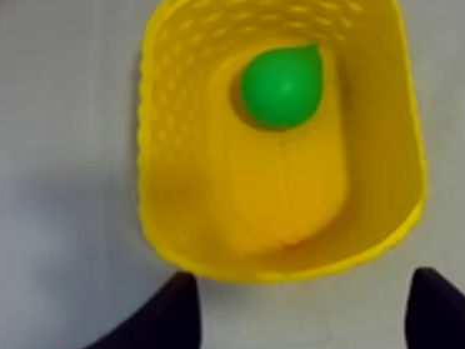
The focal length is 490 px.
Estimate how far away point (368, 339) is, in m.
0.41
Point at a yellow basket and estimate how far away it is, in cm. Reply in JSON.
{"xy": [274, 205], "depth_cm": 42.5}
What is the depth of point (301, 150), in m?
0.43
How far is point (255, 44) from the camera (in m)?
0.42
